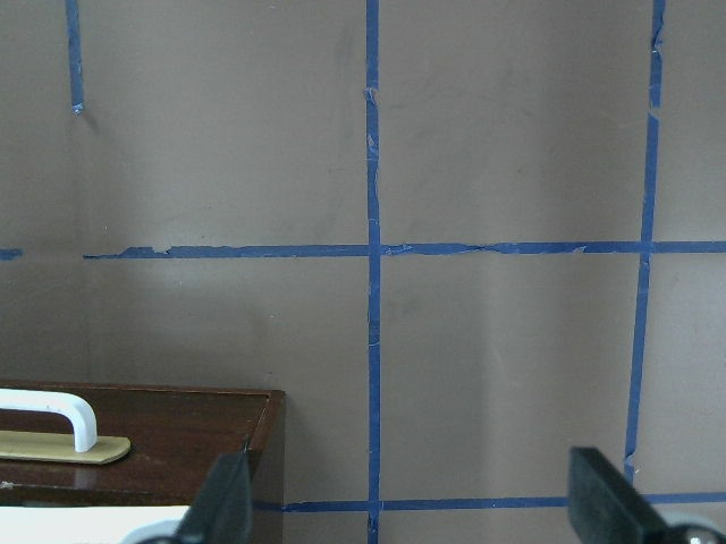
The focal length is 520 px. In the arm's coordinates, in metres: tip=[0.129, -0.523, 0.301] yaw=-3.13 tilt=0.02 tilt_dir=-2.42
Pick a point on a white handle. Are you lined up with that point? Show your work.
White handle: pixel (66, 405)
Spot straight below the gripper: (376, 309)
Error right in the picture ≈ -0.185 m
Error up in the picture ≈ -0.028 m
Picture right, in the arm's axes = (cos(yaw), sin(yaw)) = (cos(-3.13), sin(-3.13)) = (-1.000, -0.012)
Picture up, in the arm's axes = (-sin(yaw), cos(yaw)) = (0.012, -1.000)
Move = error right * picture right + error up * picture up = -0.185 * (-1.000, -0.012) + (-0.028) * (0.012, -1.000) = (0.185, 0.030) m
New position = tip + move = (0.129, -0.523) + (0.185, 0.030) = (0.314, -0.493) m
Distance to move = sqrt(0.185^2 + 0.030^2) = 0.187 m
Lined up (within 0.02 m)? 0.187 >= 0.02, so no
